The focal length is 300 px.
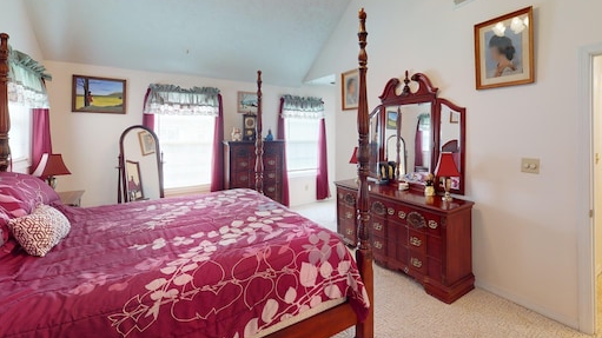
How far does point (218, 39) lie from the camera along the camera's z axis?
421cm

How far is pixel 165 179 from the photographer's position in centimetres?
490

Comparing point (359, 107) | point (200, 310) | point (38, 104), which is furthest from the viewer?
point (38, 104)

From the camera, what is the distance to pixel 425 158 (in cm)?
299

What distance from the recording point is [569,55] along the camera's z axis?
192cm

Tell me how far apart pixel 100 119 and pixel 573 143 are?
532 centimetres

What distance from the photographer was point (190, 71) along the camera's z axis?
15.6ft

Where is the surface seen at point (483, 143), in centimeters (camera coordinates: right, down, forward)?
(164, -23, 250)

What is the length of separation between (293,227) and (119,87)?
386 cm

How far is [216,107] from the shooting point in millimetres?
4974

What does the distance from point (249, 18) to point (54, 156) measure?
2.72m

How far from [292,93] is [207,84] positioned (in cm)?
155

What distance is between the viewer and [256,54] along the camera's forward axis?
4.63m

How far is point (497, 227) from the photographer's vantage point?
246 cm

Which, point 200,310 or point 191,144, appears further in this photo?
point 191,144

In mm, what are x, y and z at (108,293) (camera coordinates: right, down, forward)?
(-751, 492, 1282)

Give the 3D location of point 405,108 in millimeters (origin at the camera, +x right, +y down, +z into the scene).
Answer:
(1180, -671, 3175)

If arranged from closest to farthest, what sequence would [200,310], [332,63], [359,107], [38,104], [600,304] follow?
1. [200,310]
2. [359,107]
3. [600,304]
4. [38,104]
5. [332,63]

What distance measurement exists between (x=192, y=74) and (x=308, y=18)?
81.3 inches

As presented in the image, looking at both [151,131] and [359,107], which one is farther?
[151,131]

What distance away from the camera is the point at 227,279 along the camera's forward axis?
144 cm

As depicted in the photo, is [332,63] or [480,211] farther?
[332,63]

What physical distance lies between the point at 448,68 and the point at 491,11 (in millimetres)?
574
